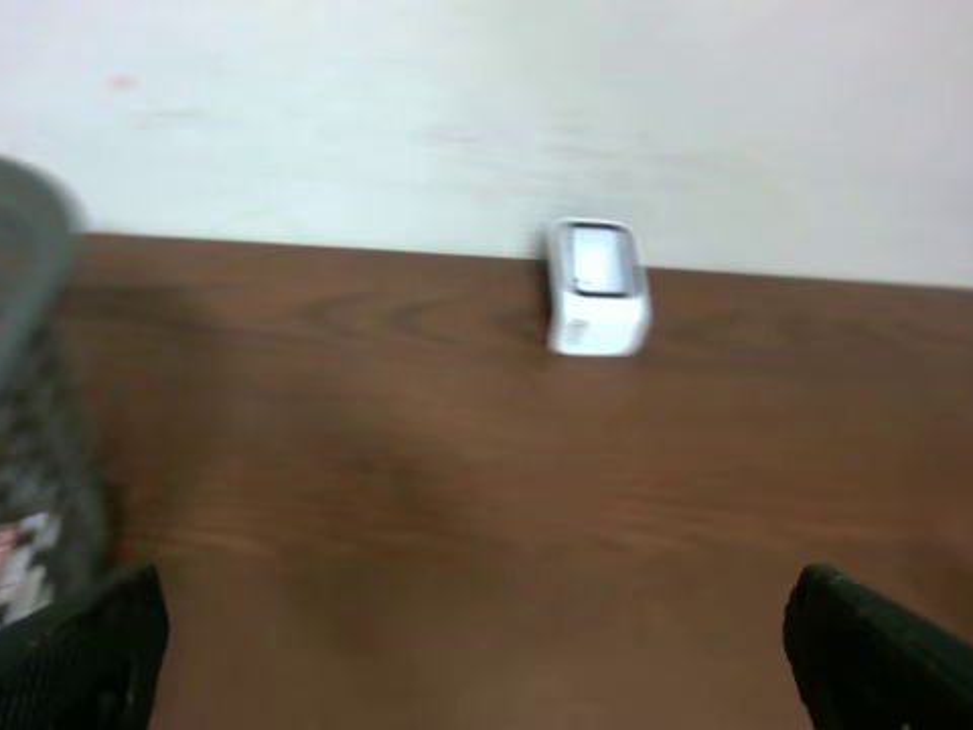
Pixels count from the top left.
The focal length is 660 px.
> Tell me how wide the white cube scanner is.
Options: 0.051 meters | 0.095 meters
0.095 meters
> Can you estimate how long the white cube scanner is?
Options: 0.067 meters | 0.136 meters
0.136 meters
